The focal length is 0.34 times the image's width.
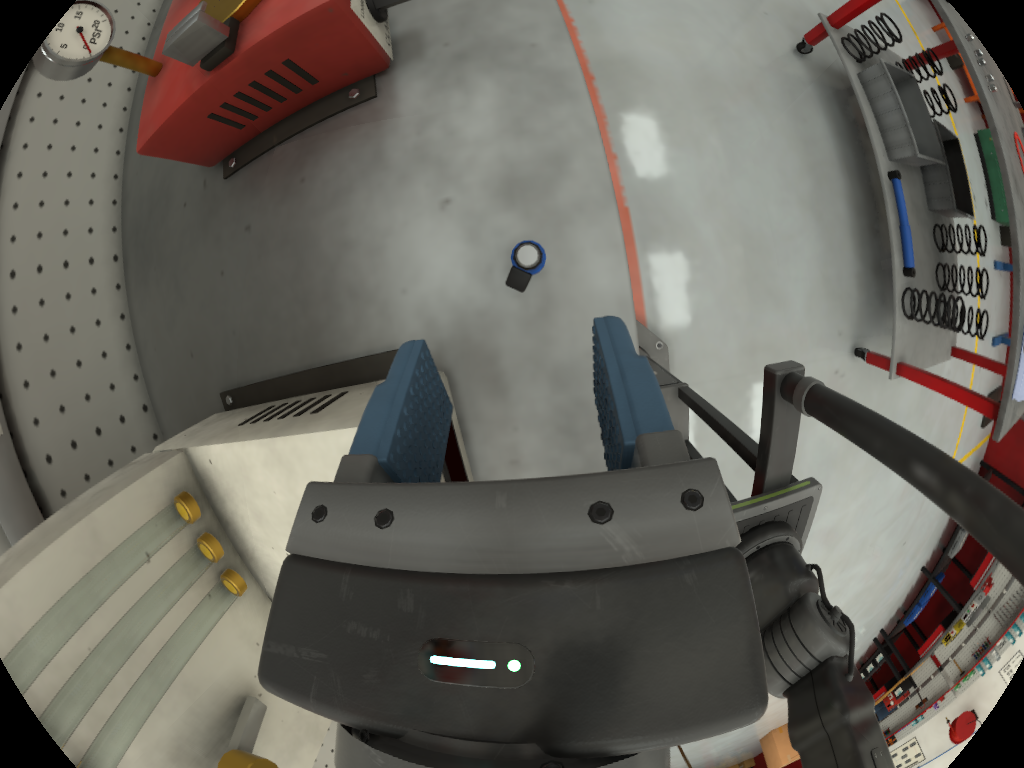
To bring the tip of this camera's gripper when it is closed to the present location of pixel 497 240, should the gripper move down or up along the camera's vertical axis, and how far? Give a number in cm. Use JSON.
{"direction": "up", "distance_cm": 10.6}

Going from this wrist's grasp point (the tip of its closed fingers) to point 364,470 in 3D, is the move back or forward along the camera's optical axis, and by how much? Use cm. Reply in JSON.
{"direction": "back", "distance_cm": 5.0}

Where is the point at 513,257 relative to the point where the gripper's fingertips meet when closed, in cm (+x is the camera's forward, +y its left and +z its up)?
(6.4, 0.0, 6.8)

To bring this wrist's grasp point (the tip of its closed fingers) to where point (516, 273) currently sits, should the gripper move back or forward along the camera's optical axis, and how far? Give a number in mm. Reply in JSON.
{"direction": "forward", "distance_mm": 77}

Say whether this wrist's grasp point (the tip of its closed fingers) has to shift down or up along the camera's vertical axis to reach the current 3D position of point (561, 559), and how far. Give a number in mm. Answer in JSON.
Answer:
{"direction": "down", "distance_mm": 36}

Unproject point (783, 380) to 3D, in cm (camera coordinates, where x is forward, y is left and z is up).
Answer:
(28.2, -27.6, 0.4)

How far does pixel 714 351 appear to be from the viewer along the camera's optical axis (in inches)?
44.95

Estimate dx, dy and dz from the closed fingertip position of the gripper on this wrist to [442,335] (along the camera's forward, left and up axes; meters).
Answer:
(0.153, 0.059, 0.034)

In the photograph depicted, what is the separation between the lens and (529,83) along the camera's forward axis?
0.215m

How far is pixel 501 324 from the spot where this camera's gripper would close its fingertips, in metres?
0.153

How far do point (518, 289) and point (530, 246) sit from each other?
0.112 feet

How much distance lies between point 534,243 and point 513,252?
0.014 meters

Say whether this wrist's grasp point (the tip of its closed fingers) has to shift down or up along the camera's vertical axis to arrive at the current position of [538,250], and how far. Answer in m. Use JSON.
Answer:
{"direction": "up", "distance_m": 0.070}

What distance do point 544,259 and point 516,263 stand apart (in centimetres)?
2.0

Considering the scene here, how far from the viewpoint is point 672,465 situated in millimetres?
63

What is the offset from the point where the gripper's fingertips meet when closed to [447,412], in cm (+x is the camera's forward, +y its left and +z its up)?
(0.7, 2.7, -1.8)

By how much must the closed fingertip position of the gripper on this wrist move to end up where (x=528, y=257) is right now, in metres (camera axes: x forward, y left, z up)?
(0.058, -0.008, 0.065)

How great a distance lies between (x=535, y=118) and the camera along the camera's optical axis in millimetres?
225

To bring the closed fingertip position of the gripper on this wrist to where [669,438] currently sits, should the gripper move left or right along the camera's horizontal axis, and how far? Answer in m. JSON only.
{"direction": "right", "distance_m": 0.035}

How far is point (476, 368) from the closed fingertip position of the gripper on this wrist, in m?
0.162
